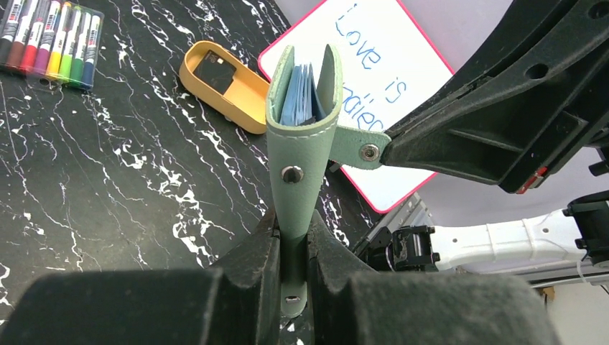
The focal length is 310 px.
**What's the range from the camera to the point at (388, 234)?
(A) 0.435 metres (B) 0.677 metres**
B

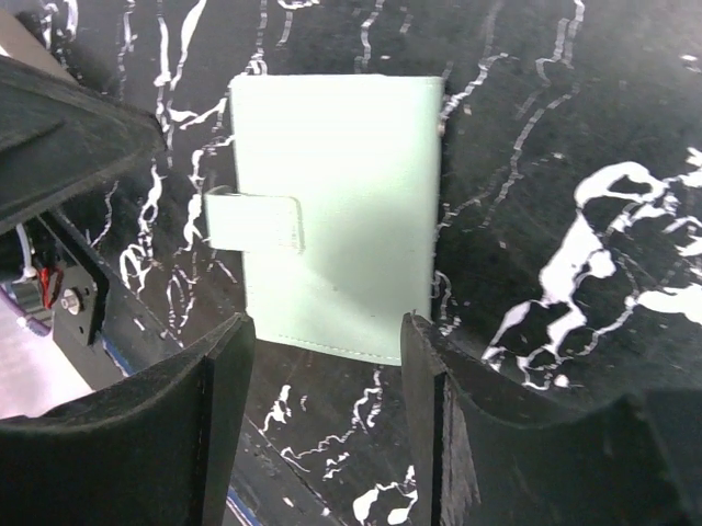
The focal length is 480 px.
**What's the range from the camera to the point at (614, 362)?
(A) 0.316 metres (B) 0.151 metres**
B

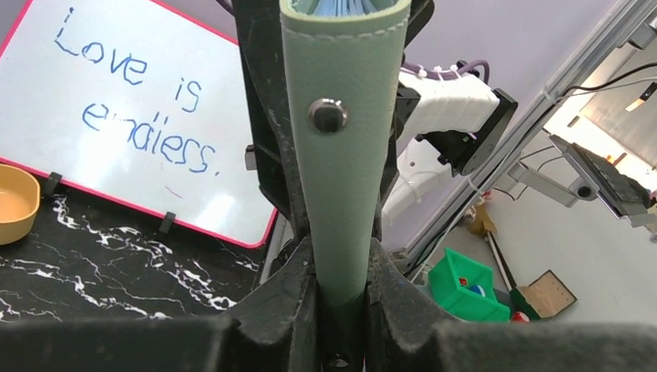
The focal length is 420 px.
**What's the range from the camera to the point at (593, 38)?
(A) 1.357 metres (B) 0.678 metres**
B

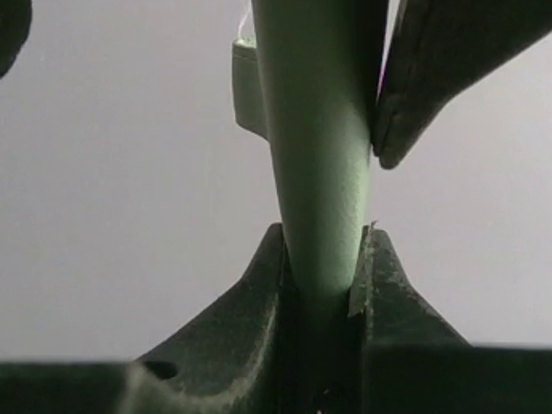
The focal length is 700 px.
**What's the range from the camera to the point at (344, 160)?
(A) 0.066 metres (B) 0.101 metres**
B

